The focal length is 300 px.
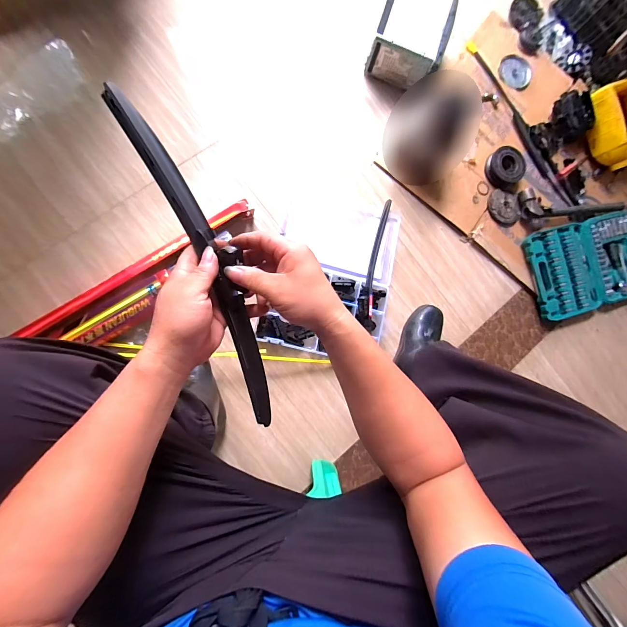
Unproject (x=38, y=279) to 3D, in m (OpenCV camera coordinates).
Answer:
(-0.616, -0.076, 0.683)

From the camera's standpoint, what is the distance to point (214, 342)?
1.073 feet

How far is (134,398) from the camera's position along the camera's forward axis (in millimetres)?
269

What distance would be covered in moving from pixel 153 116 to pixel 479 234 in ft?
2.977

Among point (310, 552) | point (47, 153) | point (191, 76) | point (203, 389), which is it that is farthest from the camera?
point (191, 76)

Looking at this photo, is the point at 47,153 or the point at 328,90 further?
the point at 328,90

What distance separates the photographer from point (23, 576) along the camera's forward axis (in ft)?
0.701

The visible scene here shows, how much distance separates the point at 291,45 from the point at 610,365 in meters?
1.333

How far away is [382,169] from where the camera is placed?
831mm

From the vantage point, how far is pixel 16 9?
76.6 centimetres

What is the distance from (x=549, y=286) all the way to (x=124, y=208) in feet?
3.706

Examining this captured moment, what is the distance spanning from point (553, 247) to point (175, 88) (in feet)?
3.589

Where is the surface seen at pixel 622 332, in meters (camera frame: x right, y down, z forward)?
(0.944, 0.057, 0.929)

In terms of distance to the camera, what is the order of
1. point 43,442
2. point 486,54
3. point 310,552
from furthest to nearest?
point 486,54 > point 310,552 > point 43,442

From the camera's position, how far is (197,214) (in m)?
0.324

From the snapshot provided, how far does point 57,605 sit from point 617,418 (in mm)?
1289

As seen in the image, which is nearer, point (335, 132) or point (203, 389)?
point (203, 389)

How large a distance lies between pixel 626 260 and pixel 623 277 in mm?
55

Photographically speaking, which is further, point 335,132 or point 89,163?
point 335,132

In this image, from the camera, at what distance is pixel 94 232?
707mm

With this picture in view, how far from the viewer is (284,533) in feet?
1.224

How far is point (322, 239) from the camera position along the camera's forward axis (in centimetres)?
77.0

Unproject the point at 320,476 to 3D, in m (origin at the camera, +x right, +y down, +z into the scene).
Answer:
(0.017, 0.363, 0.681)
